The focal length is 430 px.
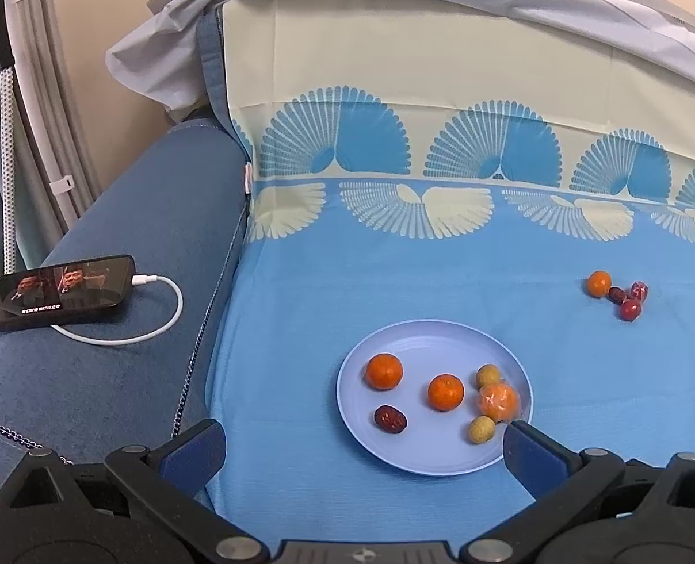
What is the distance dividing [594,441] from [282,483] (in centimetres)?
31.9

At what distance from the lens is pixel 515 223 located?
697mm

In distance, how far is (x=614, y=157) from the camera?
2.405 feet

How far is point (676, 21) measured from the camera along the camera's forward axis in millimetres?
579

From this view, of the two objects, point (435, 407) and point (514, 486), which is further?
point (435, 407)

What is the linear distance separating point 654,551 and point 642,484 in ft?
0.105

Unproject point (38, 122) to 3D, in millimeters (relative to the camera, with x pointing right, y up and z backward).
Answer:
(-599, 323, -627)

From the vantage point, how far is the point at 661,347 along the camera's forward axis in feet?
1.508

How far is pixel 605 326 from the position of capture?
500mm

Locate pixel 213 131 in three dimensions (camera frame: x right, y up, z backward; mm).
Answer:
(-239, 271, -704)

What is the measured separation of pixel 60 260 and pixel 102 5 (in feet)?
2.531

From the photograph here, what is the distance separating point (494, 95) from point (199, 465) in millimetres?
770

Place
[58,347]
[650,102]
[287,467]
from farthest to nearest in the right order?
[650,102] > [287,467] > [58,347]

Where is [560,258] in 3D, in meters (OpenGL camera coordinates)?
(0.337, 0.043, -0.621)

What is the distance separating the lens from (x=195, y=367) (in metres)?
0.428

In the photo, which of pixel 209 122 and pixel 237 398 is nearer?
pixel 237 398

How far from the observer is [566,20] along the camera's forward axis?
604mm

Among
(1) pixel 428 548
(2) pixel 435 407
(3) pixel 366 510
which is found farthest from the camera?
(2) pixel 435 407

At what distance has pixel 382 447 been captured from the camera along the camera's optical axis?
383 millimetres

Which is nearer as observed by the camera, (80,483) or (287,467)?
(80,483)

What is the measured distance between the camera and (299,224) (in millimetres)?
721

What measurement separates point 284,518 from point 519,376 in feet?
0.915

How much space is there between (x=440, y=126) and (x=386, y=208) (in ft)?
0.599
